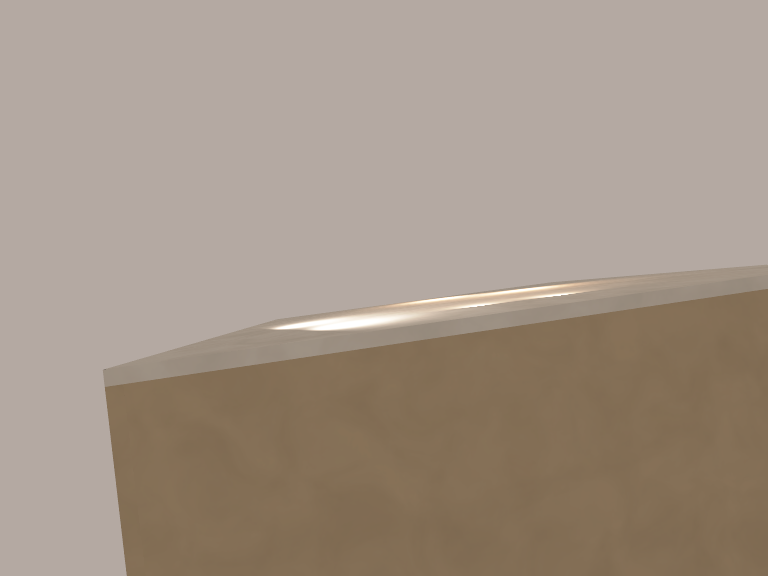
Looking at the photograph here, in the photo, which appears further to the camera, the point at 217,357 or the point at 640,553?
the point at 640,553

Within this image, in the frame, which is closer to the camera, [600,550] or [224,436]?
[224,436]

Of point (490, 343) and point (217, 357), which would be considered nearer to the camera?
point (217, 357)

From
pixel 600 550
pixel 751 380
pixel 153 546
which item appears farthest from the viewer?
pixel 751 380

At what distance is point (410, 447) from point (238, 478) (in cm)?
84.0

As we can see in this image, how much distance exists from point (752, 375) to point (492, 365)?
5.043ft

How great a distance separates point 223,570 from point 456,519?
3.751 ft

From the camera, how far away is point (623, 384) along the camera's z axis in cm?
187.6

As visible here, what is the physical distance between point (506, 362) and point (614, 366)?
0.61m

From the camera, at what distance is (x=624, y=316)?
1.89 metres

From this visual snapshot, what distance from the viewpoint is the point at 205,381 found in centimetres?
164.9

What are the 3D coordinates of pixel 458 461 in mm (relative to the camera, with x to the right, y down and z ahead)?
(381, 887, 1767)

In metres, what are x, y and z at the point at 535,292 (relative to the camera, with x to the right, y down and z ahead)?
(1.485, 0.044, 3.388)

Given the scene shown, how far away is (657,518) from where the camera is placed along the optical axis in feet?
6.14

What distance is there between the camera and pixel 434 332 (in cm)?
177.5

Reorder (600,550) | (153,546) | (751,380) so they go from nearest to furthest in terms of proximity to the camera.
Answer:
(153,546) → (600,550) → (751,380)

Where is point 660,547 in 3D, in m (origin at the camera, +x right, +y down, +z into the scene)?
(1.495, 1.403, 1.869)

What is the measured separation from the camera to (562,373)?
72.49 inches

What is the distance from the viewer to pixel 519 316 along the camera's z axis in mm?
1826

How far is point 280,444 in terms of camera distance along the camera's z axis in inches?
66.00

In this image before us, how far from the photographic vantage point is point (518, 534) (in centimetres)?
178.8

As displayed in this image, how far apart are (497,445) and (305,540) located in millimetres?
1057

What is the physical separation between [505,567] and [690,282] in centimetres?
199.6
